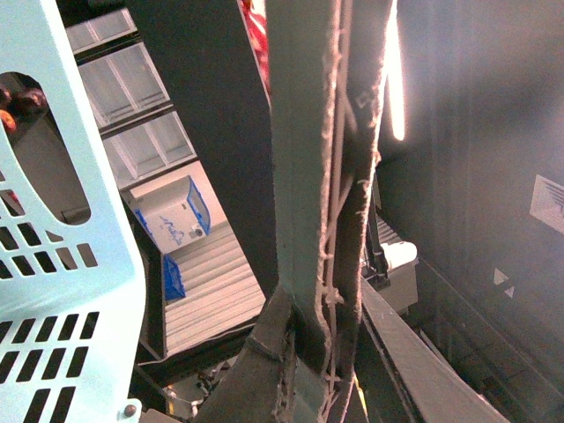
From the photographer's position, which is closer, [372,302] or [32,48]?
[372,302]

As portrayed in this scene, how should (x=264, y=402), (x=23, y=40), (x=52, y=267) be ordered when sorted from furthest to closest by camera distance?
(x=52, y=267)
(x=23, y=40)
(x=264, y=402)

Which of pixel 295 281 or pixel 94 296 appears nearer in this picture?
pixel 295 281

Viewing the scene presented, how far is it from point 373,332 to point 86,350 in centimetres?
25.0

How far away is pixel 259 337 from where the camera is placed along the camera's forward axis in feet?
0.233

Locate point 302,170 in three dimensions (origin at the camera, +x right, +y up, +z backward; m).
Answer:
(0.004, 0.008, -0.064)

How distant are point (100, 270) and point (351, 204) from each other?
26.0 cm

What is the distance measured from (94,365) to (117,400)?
0.032 meters

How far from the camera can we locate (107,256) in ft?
0.871

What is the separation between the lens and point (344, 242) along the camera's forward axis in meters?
0.069

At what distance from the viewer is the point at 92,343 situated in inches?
9.81

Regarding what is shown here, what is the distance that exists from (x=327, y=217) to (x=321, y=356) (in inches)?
1.29

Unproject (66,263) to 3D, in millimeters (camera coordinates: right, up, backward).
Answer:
(-176, -38, -286)

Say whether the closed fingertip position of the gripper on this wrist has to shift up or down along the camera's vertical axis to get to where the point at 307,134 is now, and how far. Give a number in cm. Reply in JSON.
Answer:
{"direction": "up", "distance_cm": 3.6}

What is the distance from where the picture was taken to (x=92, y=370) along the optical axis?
0.777 feet

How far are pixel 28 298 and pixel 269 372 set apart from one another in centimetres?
29.2

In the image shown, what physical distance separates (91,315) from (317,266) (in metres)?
0.268

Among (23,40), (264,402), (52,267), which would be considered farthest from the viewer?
(52,267)

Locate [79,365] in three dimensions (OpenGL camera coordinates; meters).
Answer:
(-0.144, -0.106, -0.249)

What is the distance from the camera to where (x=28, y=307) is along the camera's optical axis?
277mm

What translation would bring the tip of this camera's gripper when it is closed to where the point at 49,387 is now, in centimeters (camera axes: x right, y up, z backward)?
(-16.6, -9.5, -13.5)

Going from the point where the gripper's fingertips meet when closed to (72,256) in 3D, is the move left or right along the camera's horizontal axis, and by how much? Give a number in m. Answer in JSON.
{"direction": "left", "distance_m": 0.165}

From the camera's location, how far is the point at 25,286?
0.271 meters

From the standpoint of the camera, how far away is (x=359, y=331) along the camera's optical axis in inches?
3.21

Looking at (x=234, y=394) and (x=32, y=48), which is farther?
(x=32, y=48)

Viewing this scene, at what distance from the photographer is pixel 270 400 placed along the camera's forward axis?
6.2cm

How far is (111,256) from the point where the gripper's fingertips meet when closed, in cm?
21.5
